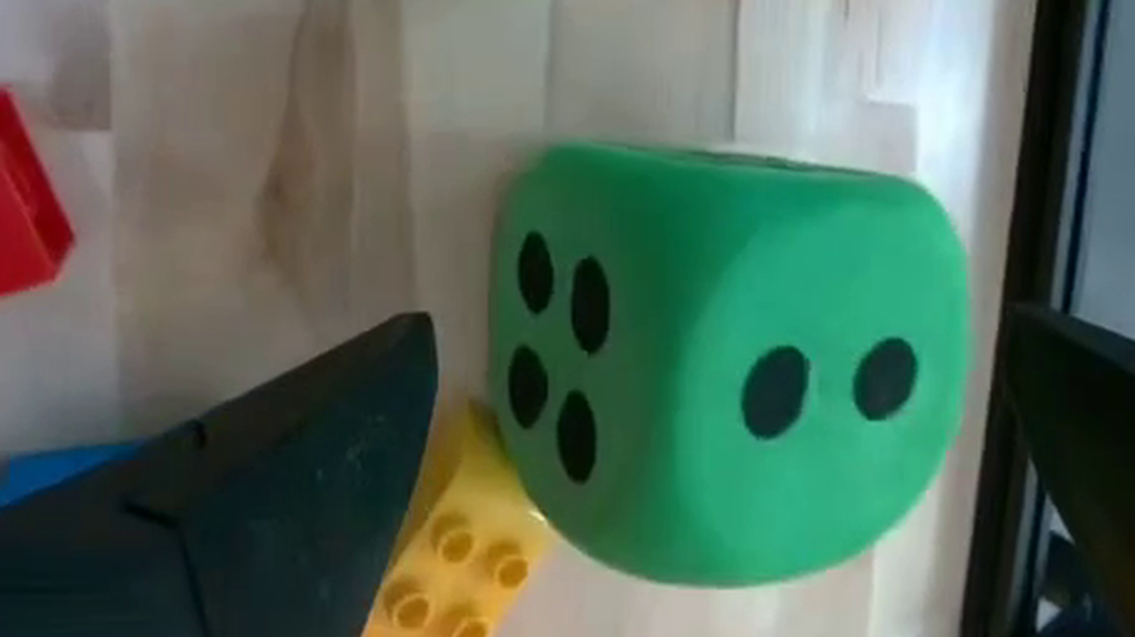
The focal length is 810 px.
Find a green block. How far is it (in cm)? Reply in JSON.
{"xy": [730, 324], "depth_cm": 13.5}
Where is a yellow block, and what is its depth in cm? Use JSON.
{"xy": [476, 533], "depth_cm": 18.2}
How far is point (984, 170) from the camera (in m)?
0.284
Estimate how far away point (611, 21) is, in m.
0.203
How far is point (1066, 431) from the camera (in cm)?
9.3
